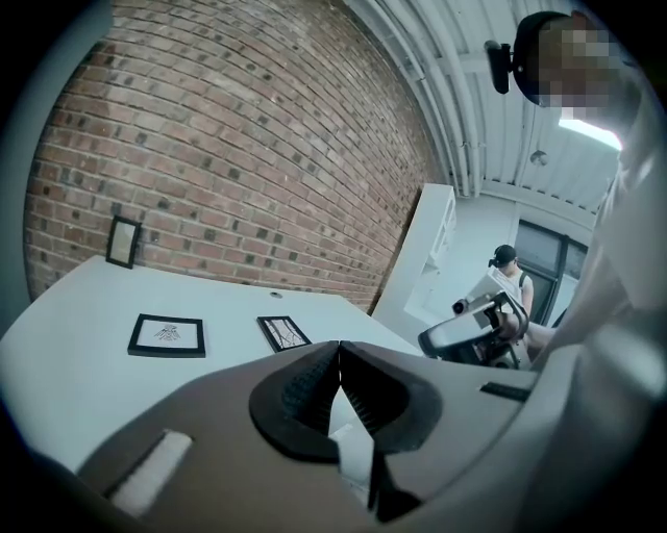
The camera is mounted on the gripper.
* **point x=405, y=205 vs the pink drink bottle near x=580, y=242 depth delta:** No pink drink bottle visible
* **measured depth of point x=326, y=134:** 0.624m
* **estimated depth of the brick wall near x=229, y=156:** 0.431m
